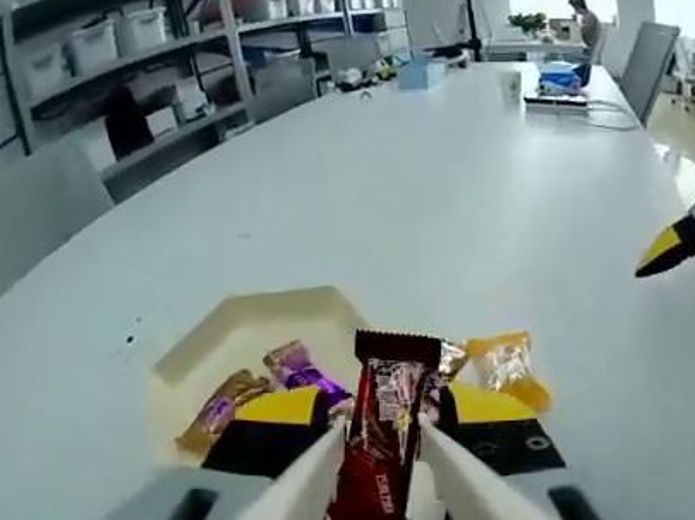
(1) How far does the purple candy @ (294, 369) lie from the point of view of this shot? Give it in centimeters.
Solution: The purple candy @ (294, 369) sits about 27.2 centimeters away.
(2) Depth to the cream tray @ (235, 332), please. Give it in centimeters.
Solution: 34.1 centimeters from the camera.
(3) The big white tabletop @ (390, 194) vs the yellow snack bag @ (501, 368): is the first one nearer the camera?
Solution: No.
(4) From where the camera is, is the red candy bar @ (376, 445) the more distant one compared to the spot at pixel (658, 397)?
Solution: No.
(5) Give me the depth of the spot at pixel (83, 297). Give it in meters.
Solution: Approximately 0.482 meters.
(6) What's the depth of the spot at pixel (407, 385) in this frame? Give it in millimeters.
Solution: Roughly 134 millimeters.
